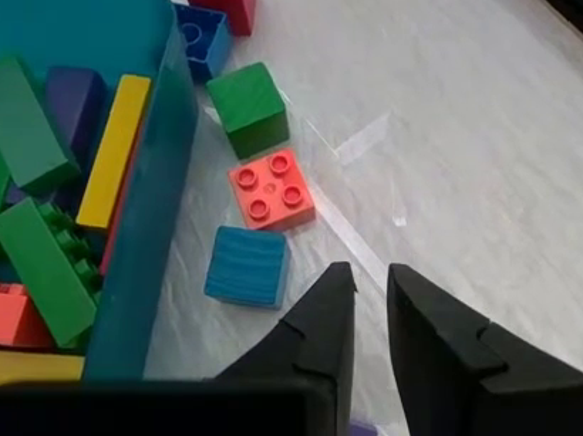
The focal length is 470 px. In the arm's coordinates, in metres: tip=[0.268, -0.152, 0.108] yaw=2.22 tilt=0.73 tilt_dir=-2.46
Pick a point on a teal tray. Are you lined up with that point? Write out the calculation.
Teal tray: at (169, 84)
Spot straight below the gripper: (350, 338)
Error right in the picture ≈ -0.075 m
Error up in the picture ≈ 0.096 m
Picture right, in the arm's axes = (cos(yaw), sin(yaw)) = (cos(2.22), sin(2.22)) = (-0.605, 0.797)
Picture up, in the arm's axes = (-sin(yaw), cos(yaw)) = (-0.797, -0.605)
Move = error right · picture right + error up · picture up = -0.075 · (-0.605, 0.797) + 0.096 · (-0.797, -0.605) = (-0.031, -0.118) m
New position = tip + move = (0.268, -0.152) + (-0.031, -0.118) = (0.237, -0.270) m
Length of the move = √((-0.031)² + (-0.118)²) = 0.122 m
Lined up (within 0.02 m)? 0.122 ≥ 0.02, so no
